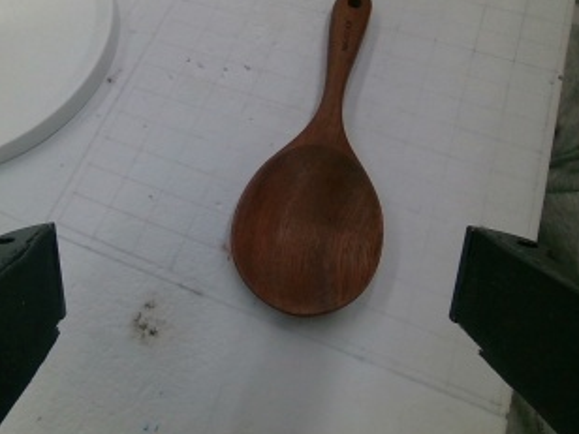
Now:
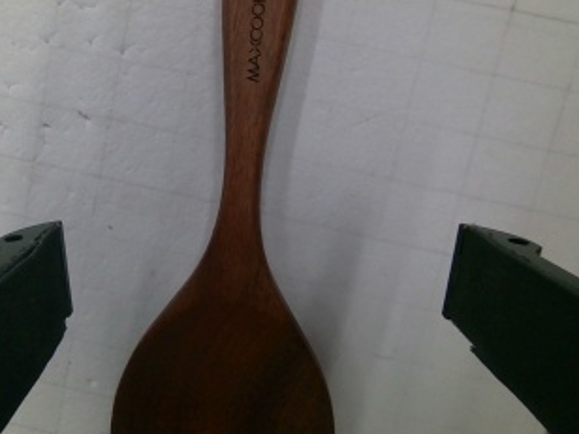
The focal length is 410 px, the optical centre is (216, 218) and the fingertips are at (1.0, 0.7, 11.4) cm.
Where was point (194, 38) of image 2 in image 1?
[311, 43]
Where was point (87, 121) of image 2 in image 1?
[248, 69]
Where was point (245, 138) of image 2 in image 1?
[337, 72]
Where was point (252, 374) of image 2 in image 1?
[331, 192]
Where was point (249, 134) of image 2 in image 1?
[339, 71]
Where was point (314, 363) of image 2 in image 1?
[371, 189]
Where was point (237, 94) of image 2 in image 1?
[335, 54]
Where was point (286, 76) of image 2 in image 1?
[359, 57]
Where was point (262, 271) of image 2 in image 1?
[342, 135]
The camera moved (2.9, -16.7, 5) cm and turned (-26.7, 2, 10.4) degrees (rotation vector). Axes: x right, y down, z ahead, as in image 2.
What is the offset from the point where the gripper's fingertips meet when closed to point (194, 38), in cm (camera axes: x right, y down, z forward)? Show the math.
Match in image 1: (311, 43)
Lens distortion: small
With the camera's turn undone = (311, 43) rotated by (26.7, -2, -10.4) degrees = (264, -286)
Shift in y = -286 − 38 = -324 px
Pixels from centre = -286 − 218 = -504 px
Depth = (focal length × move down − pixels from centre × move ahead) / shift = (410 × (-16.7) − (-504) × 5) / (-324) = (-6847 − (-2520)) / (-324) = -4327 / (-324) = 13.4 cm
Right of the camera = (x − centre x) × depth / focal length = (194 − 216) × 13.4 / 410 = -0.7 cm
Down from the camera = (y − centre y) × depth / focal length = (38 − 218) × 13.4 / 410 = -5.9 cm
Offset = (right, down, depth) − fingertips = (-0.7, -5.9, 13.4) − (1.0, 0.7, 11.4) = (-1.7, -6.6, 2.0) cm
Between the fingers? no
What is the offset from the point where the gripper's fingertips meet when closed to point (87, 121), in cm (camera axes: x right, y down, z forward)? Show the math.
Match in image 1: (248, 69)
Lens distortion: small
With the camera's turn undone = (248, 69) rotated by (26.7, -2, -10.4) degrees = (183, -219)
Shift in y = -219 − 121 = -340 px
Pixels from centre = -219 − 218 = -437 px
Depth = (focal length × move down − pixels from centre × move ahead) / shift = (410 × (-16.7) − (-437) × 5) / (-340) = (-6847 − (-2185)) / (-340) = -4662 / (-340) = 13.7 cm
Right of the camera = (x − centre x) × depth / focal length = (87 − 216) × 13.7 / 410 = -4.3 cm
Down from the camera = (y − centre y) × depth / focal length = (121 − 218) × 13.7 / 410 = -3.2 cm
Offset = (right, down, depth) − fingertips = (-4.3, -3.2, 13.7) − (1.0, 0.7, 11.4) = (-5.3, -3.9, 2.3) cm
Between the fingers? no
